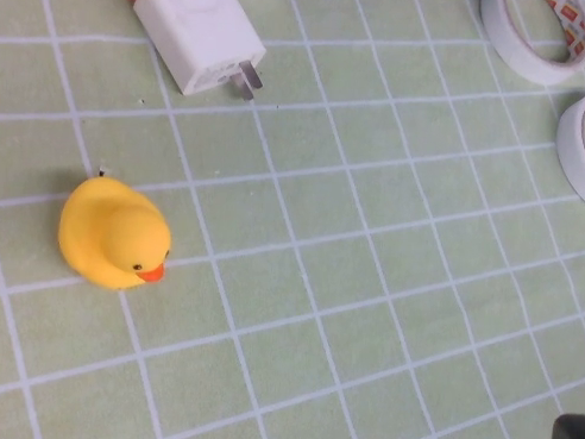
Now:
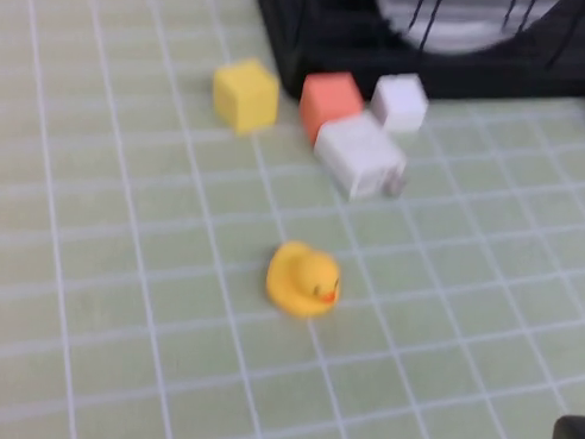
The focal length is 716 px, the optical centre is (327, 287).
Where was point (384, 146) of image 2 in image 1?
[237, 28]
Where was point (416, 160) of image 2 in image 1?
[275, 42]
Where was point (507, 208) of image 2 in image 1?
[378, 126]
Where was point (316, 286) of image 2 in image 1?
[137, 264]
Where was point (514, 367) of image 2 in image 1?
[372, 346]
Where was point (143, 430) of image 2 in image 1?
out of view
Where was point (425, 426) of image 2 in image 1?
[267, 435]
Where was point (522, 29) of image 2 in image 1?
out of view
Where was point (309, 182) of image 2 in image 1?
[124, 64]
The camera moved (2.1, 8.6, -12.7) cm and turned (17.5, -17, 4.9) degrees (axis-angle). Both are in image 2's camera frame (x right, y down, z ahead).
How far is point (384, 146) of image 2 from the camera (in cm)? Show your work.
Same point in image 1: (237, 28)
Lens distortion: small
Without the rotation = (237, 28) rotated by (-17.5, 17, -4.9) degrees = (440, 257)
Disparity in y = 257 - 146 = 111 px
Pixels from centre = 257 - 287 = -30 px
Depth = (focal length × move down - pixels from centre × move ahead) / disparity = (716 × 8.6 - (-30) × (-12.7)) / 111 = (6157.6 - 381) / 111 = 5776.6 / 111 = 52.0 cm
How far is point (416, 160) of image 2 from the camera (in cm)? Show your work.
Same point in image 1: (275, 42)
Lens distortion: small
Without the rotation = (275, 42) rotated by (-17.5, 17, -4.9) degrees = (478, 265)
Disparity in y = 265 - 160 = 105 px
Pixels from centre = 265 - 287 = -22 px
Depth = (focal length × move down - pixels from centre × move ahead) / disparity = (716 × 8.6 - (-22) × (-12.7)) / 105 = (6157.6 - 279.4) / 105 = 5878.2 / 105 = 56.0 cm
